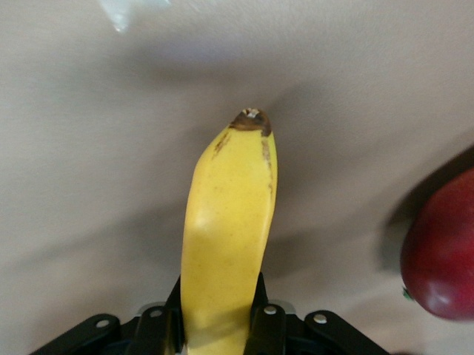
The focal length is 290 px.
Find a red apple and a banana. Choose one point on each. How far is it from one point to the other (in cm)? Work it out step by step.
Red apple: pixel (437, 260), depth ≈ 13.4 cm
Banana: pixel (232, 192), depth ≈ 10.1 cm
Difference in the image plane ≈ 10.1 cm
Depth difference = 13.4 − 10.1 = 3.3 cm
Total distance = √(difference in the image plane² + depth difference²) = √(10.1² + 3.3²) = 10.6 cm
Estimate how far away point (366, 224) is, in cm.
16.8
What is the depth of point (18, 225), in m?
0.147
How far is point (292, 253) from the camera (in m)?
0.173
